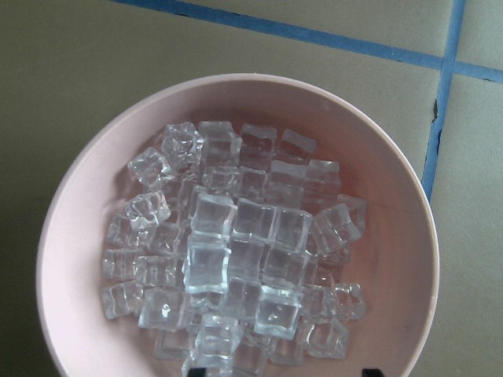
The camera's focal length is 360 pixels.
Input: Suppose the pink bowl seen at 394,265 gets nudged to the right in the picture; would it end up more centred?
Output: no
Input: After turning this image 90 degrees to the left, is the ice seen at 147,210 in the bottom or top half?
Output: bottom
